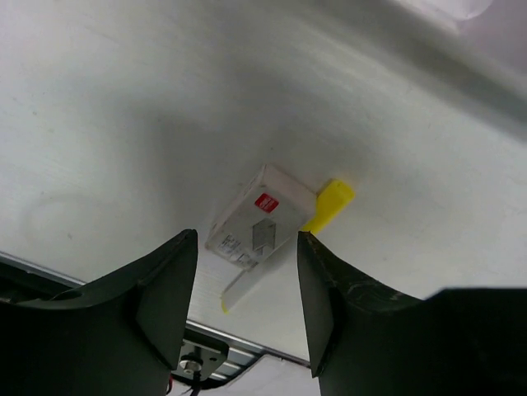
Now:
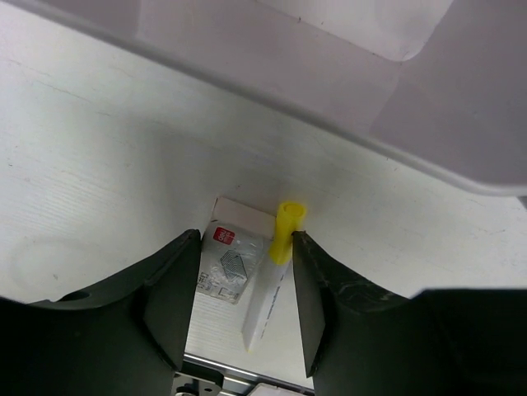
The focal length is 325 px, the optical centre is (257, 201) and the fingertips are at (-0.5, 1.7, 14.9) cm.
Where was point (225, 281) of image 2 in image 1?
[249, 248]
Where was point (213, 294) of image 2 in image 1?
[232, 259]
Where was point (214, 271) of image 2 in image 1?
[241, 237]
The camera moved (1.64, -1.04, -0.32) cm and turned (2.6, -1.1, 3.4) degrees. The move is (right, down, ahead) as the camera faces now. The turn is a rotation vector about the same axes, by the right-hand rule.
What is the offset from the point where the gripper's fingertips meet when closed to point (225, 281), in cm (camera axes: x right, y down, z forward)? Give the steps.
Same point in image 1: (249, 248)
Lens distortion: small
Corrected for the turn = (249, 248) rotated by (-2.6, 1.1, -3.4) degrees = (258, 263)
Parallax in x = 258 - 225 = 33 px
Pixels from centre = 258 - 257 = 1 px
Depth = (focal length × move right - pixels from centre × move ahead) / parallax = (325 × 1.64 - 1 × (-0.32)) / 33 = (533 - (-0.32)) / 33 = 533.32 / 33 = 16.2 cm
Right of the camera = (x - centre x) × depth / focal length = (225 - 257) × 16.2 / 325 = -1.6 cm
Down from the camera = (y - centre y) × depth / focal length = (281 - 201) × 16.2 / 325 = 4.0 cm
Offset = (right, down, depth) - fingertips = (-1.6, 4.0, 16.2) - (-0.5, 1.7, 14.9) = (-1.1, 2.3, 1.3) cm
Would the fingertips close on that exact spot? no
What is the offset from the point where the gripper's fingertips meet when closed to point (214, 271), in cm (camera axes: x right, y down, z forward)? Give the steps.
Same point in image 1: (241, 237)
Lens distortion: small
Corrected for the turn = (241, 237) rotated by (-2.6, 1.1, -3.4) degrees = (250, 253)
Parallax in x = 250 - 214 = 36 px
Pixels from centre = 250 - 257 = -7 px
Depth = (focal length × move right - pixels from centre × move ahead) / parallax = (325 × 1.64 - (-7) × (-0.32)) / 36 = (533 - 2.24) / 36 = 530.76 / 36 = 14.7 cm
Right of the camera = (x - centre x) × depth / focal length = (214 - 257) × 14.7 / 325 = -1.9 cm
Down from the camera = (y - centre y) × depth / focal length = (271 - 201) × 14.7 / 325 = 3.2 cm
Offset = (right, down, depth) - fingertips = (-1.9, 3.2, 14.7) - (-0.5, 1.7, 14.9) = (-1.4, 1.5, -0.2) cm
Would the fingertips close on that exact spot? yes
